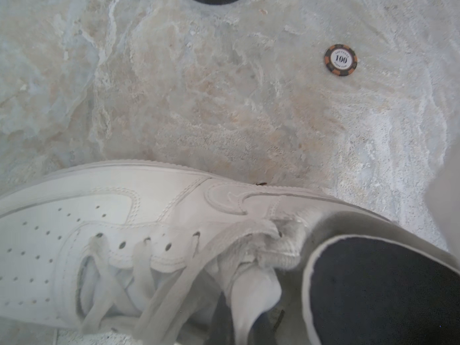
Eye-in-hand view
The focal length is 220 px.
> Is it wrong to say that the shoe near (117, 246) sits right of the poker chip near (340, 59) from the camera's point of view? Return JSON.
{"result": "yes"}
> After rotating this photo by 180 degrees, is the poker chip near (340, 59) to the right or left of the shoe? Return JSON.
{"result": "left"}
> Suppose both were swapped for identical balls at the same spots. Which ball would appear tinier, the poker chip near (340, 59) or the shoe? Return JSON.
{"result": "the poker chip"}
